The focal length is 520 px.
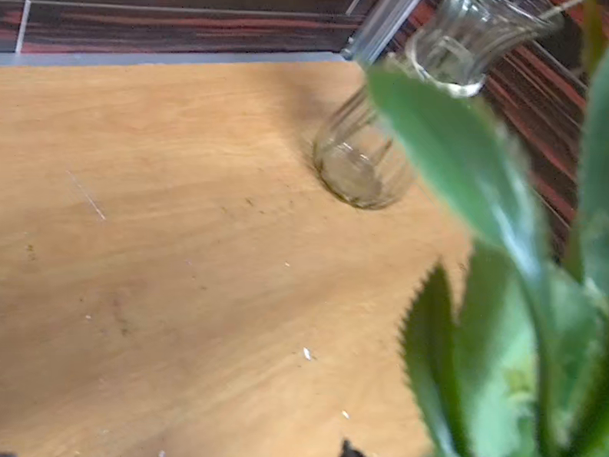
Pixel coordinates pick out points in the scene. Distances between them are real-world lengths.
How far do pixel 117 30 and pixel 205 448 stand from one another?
0.368m

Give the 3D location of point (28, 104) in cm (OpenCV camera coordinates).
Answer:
(-22.6, -9.6, 38.1)

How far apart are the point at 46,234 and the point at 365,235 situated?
306 mm

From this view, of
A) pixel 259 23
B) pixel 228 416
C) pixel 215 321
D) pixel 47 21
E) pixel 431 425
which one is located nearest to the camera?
pixel 431 425

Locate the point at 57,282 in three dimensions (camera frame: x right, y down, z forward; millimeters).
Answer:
(-162, 35, 315)

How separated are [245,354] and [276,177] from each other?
0.188 m

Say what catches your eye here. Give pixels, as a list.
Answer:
- clear glass vase (441, 68)

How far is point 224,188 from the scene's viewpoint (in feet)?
1.505

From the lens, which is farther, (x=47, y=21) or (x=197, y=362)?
(x=47, y=21)

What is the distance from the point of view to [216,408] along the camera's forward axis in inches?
13.27

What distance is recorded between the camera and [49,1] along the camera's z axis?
15.68 inches

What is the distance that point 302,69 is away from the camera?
25.90 inches

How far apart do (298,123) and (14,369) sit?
397 millimetres

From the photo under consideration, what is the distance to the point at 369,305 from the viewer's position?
476mm

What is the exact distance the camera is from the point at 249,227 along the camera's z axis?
1.468 feet

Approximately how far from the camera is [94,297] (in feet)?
1.068

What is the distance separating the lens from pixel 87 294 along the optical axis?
1.064ft

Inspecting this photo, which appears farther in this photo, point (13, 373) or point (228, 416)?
point (228, 416)
